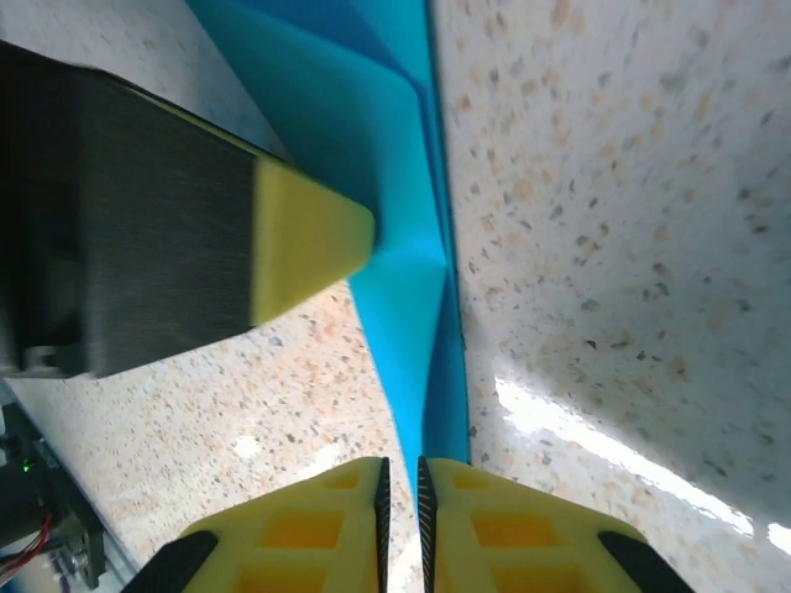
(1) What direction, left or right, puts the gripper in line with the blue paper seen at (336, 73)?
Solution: left
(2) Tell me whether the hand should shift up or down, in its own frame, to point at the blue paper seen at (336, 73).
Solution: up
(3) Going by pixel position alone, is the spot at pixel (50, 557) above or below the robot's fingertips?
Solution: below
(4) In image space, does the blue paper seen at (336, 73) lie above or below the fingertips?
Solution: above
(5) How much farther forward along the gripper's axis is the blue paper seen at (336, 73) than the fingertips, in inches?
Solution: approx. 3 in
